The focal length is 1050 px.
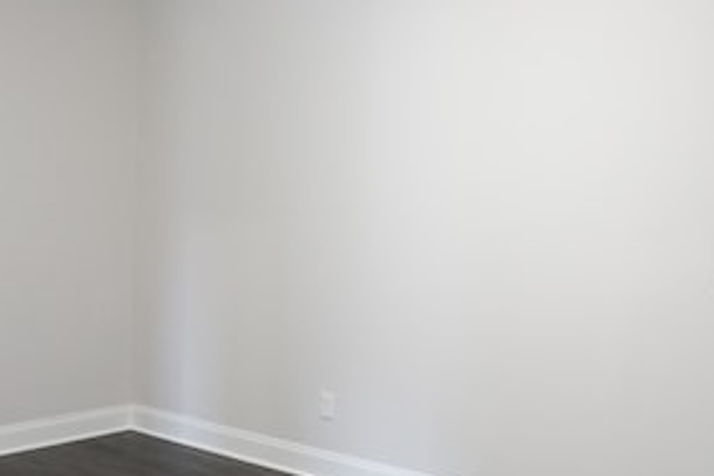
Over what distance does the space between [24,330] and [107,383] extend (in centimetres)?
61

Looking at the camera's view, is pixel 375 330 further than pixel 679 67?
Yes

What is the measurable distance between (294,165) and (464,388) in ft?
4.72

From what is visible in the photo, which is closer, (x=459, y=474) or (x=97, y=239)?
(x=459, y=474)

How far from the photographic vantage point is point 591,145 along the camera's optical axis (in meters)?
4.08

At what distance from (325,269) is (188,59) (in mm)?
1510

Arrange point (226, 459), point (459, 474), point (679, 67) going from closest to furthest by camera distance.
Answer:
point (679, 67) < point (459, 474) < point (226, 459)

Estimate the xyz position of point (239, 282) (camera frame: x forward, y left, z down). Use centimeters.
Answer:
(556, 60, 22)

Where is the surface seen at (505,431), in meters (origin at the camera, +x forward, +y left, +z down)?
(4.42, -0.63, 0.81)

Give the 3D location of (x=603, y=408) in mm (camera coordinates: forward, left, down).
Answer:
(4089, -974, 673)

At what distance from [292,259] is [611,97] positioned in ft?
6.35

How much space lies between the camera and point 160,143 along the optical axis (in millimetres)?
5973

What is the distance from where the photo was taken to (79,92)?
5.88m

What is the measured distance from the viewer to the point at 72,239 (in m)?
5.92

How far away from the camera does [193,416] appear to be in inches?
230

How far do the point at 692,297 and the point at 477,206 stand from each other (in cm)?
106

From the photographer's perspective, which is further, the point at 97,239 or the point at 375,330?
the point at 97,239

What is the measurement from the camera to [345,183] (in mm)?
4999

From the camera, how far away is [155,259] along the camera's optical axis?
19.8ft

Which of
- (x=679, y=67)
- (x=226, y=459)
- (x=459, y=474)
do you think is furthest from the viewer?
(x=226, y=459)

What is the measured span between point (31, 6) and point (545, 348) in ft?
10.7

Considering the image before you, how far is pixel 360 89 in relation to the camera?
193 inches

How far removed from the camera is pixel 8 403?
570cm
